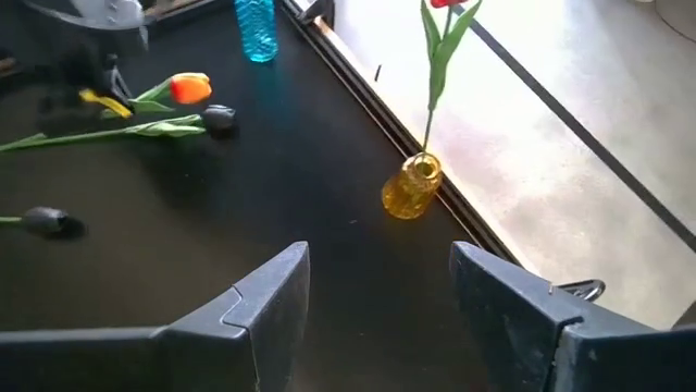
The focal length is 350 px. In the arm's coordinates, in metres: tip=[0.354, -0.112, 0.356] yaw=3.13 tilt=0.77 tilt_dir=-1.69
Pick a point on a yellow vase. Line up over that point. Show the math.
Yellow vase: pixel (412, 189)
Going straight down, the gripper lands at: (333, 325)
Error right in the picture ~ 0.090 m
Error up in the picture ~ 0.156 m
Picture right, in the arm's axes = (cos(yaw), sin(yaw)) = (cos(3.13), sin(3.13)) = (-1.000, 0.012)
Picture up, in the arm's axes = (-sin(yaw), cos(yaw)) = (-0.012, -1.000)
Move = error right * picture right + error up * picture up = 0.090 * (-1.000, 0.012) + 0.156 * (-0.012, -1.000) = (-0.092, -0.155) m
Goal = tip + move = (0.354, -0.112) + (-0.092, -0.155) = (0.262, -0.267) m
Distance to move = sqrt((-0.092)**2 + (-0.155)**2) = 0.180 m
Lined up before moving (within 0.02 m)? 0.180 >= 0.02, so no
